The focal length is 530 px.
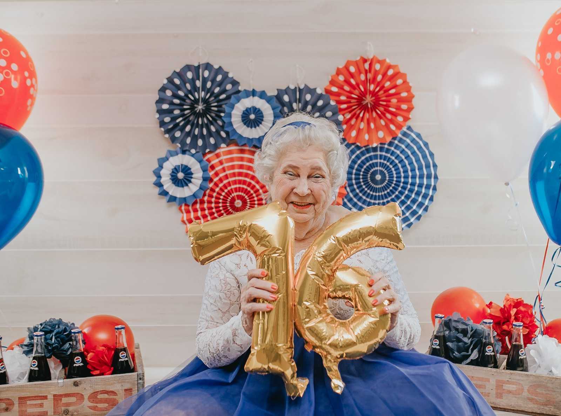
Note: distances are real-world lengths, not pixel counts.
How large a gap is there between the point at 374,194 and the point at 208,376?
49.1 inches

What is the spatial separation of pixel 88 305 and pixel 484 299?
1.70 metres

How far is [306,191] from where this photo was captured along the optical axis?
1323 mm

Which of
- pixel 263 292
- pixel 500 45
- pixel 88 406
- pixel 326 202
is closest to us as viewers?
pixel 263 292

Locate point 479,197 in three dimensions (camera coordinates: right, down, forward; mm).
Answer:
(870, -45, 2297)

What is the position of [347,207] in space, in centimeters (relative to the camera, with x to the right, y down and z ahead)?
(28, 0, 221)

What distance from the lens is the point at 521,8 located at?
226 centimetres

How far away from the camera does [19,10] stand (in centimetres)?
221

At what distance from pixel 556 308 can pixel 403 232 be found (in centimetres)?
77

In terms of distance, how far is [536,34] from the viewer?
2275 millimetres

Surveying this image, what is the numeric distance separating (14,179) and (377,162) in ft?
4.51

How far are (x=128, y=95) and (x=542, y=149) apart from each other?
5.31 feet

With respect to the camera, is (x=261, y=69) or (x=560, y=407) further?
(x=261, y=69)

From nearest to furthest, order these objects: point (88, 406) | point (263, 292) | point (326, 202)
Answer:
point (263, 292) < point (326, 202) < point (88, 406)

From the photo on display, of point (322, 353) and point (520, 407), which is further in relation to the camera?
point (520, 407)

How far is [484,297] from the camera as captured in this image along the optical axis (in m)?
2.30

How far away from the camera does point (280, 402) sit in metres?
1.13

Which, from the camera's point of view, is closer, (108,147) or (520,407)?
(520,407)

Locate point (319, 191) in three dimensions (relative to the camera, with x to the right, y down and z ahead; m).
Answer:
(0.10, -0.04, 1.35)

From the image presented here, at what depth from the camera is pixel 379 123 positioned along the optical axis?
2213 millimetres

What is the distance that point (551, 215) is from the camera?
171cm

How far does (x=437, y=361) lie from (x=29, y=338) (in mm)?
1325

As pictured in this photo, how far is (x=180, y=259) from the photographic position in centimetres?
227
